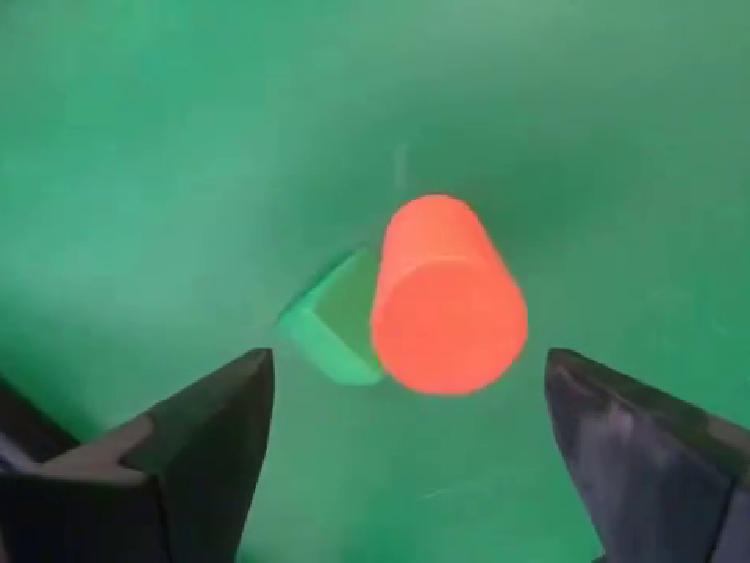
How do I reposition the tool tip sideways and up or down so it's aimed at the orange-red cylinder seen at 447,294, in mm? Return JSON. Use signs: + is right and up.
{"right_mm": 6, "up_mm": 19}
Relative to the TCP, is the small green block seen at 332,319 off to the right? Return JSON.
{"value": false}
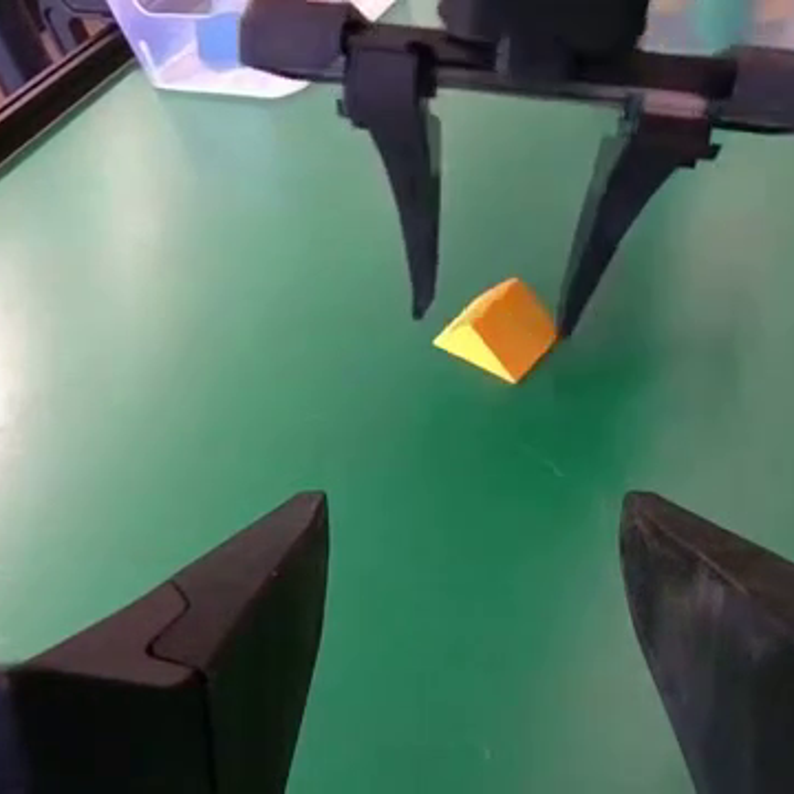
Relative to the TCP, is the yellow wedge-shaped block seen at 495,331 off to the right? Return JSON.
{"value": true}
